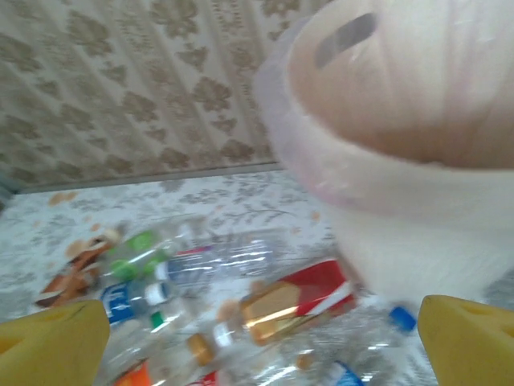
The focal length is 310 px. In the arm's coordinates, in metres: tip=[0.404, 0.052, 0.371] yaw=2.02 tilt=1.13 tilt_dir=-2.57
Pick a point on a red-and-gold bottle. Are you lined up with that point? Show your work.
Red-and-gold bottle: pixel (297, 301)
Going straight down, the gripper lands: below the picture
Offset right in the picture ≈ -0.027 m
Offset up in the picture ≈ 0.104 m
Picture right, in the arm's axes = (cos(yaw), sin(yaw)) = (cos(2.02), sin(2.02)) = (-0.434, 0.901)
Picture up, in the arm's axes = (-sin(yaw), cos(yaw)) = (-0.901, -0.434)
Move = offset right * picture right + offset up * picture up = -0.027 * (-0.434, 0.901) + 0.104 * (-0.901, -0.434) = (-0.082, -0.069) m
New position = tip + move = (0.404, 0.052) + (-0.082, -0.069) = (0.322, -0.017) m
Length of the move = sqrt((-0.082)^2 + (-0.069)^2) = 0.107 m
Lined up (within 0.02 m)? 0.107 >= 0.02, so no
